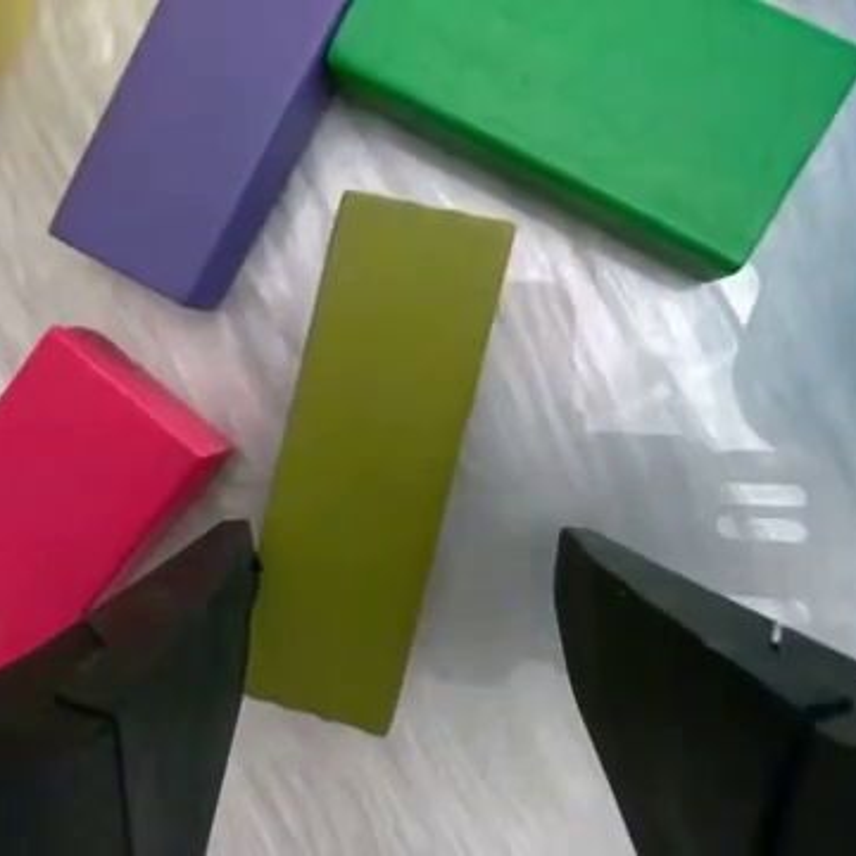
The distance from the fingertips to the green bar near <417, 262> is 1.6 in.
